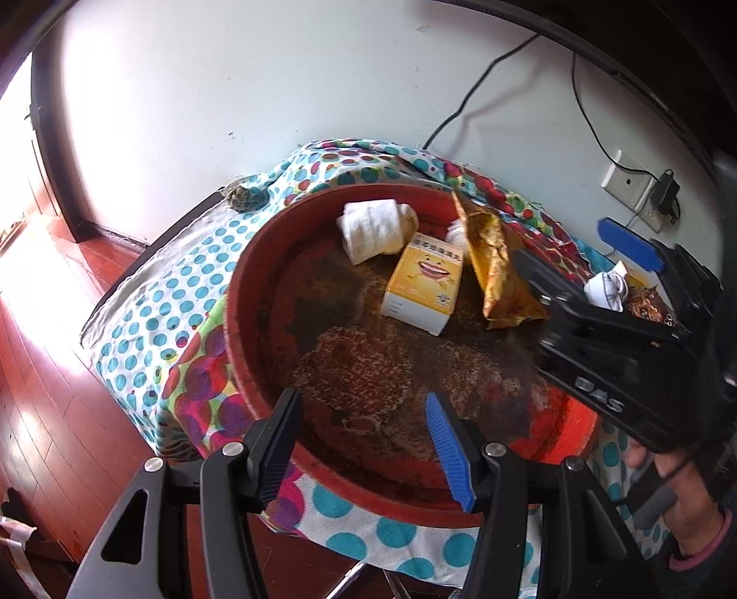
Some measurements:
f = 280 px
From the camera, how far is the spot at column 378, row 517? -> The spot at column 378, row 517 sits about 138 millimeters away.
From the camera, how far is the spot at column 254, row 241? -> The spot at column 254, row 241 sits about 206 millimeters away.
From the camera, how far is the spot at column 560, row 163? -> The spot at column 560, row 163 sits about 332 millimeters away.
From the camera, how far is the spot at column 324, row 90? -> The spot at column 324, row 90 sits about 373 millimeters away.
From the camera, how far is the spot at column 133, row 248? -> The spot at column 133, row 248 sits about 991 millimeters away.
